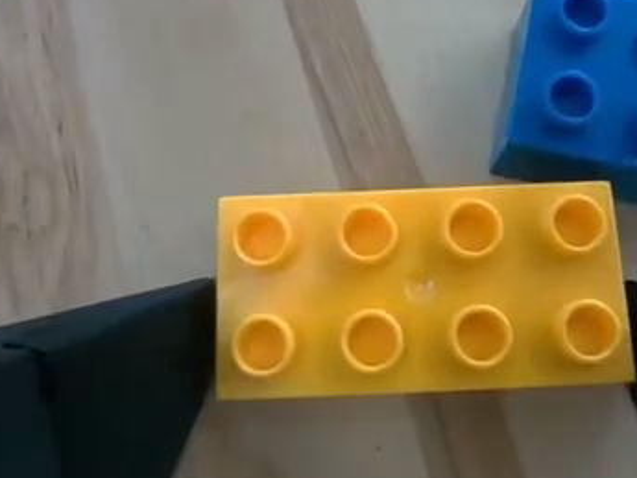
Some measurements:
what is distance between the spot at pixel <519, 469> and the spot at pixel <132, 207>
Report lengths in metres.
0.084 metres or so.
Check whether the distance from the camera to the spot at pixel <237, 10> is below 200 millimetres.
Yes.
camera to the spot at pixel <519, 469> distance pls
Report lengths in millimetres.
About 102 millimetres.
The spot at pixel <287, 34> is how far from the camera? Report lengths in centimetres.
I'd estimate 11.8 centimetres.
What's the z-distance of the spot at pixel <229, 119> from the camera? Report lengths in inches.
4.6 inches from the camera.
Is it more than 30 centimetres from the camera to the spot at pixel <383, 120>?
No.
